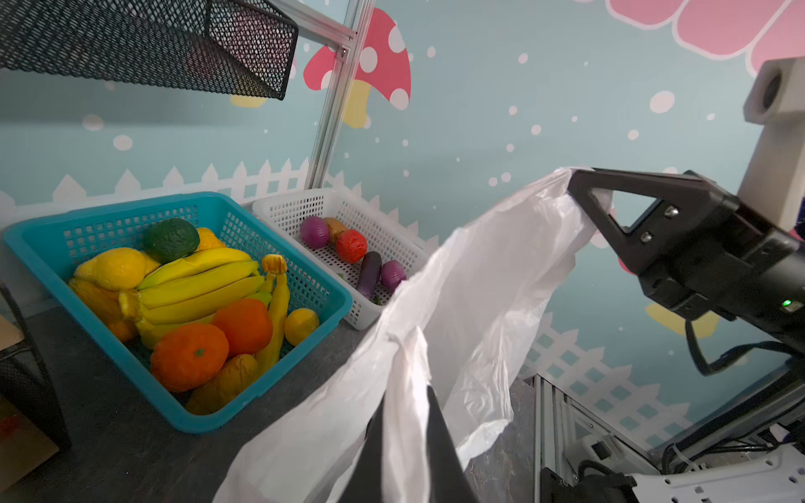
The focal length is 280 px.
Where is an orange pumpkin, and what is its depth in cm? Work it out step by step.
Location: (188, 357)
Endpoints: (172, 331), (206, 381)
Size in pixels = sqrt((206 - 172)^2 + (381 - 331)^2) = 60 px
Real size ≈ 6.3 cm
Depth = focal length * real size / size in pixels = 280 * 6.3 / 60 = 29.4 cm
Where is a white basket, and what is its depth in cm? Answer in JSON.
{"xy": [283, 210], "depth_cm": 63.2}
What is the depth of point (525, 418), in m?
0.566
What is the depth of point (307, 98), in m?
0.624
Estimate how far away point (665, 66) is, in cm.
43.9
